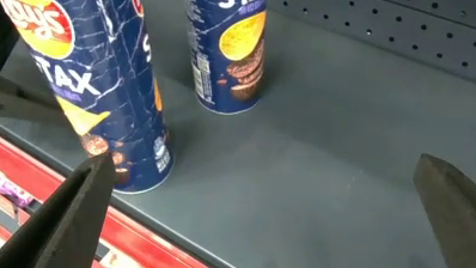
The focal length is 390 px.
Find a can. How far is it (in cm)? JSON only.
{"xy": [73, 7], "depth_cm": 17.4}
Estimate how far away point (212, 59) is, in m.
0.315
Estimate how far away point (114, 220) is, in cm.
31.8
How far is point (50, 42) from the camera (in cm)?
18.6
